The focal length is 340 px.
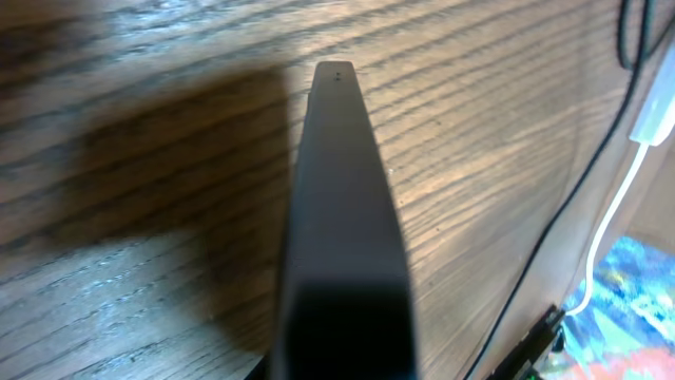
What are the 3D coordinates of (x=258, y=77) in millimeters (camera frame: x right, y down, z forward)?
(-21, -30, 89)

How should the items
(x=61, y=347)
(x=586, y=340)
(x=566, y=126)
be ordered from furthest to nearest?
(x=586, y=340)
(x=566, y=126)
(x=61, y=347)

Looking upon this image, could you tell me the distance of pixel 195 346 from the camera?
0.112m

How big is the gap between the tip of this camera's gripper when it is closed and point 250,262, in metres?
0.034

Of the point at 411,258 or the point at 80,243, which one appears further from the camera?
the point at 411,258

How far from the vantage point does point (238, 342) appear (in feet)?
0.406

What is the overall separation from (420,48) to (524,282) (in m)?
0.328

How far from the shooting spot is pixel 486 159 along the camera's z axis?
189 millimetres

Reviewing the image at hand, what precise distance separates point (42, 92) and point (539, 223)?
0.341 m

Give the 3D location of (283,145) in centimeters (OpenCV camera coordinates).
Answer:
(-1.6, -1.4, 10.2)

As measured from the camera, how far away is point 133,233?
8.5cm

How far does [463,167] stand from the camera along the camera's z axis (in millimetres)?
176

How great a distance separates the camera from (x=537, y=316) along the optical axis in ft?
1.626

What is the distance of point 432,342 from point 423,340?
0.066ft

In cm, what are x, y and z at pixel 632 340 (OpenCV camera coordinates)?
(77.0, 39.2, 88.9)

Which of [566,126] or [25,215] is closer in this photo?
[25,215]

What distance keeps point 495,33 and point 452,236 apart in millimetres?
109

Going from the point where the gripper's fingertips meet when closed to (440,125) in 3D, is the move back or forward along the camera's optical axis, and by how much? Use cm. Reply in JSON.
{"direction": "forward", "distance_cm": 5.3}

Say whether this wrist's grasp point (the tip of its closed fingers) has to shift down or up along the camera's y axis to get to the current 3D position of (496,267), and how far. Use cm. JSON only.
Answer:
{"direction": "down", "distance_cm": 2.9}

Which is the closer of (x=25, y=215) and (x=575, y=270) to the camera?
(x=25, y=215)

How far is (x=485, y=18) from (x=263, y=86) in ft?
0.337

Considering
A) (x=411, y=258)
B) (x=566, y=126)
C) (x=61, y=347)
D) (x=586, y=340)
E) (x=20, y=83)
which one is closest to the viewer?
(x=20, y=83)

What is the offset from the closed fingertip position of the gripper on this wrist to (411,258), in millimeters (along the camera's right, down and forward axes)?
(40, 2, 85)

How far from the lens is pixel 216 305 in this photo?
0.363 ft

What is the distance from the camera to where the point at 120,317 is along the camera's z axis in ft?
0.300

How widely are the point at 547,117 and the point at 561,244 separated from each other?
0.817 feet

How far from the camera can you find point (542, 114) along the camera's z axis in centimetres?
21.3
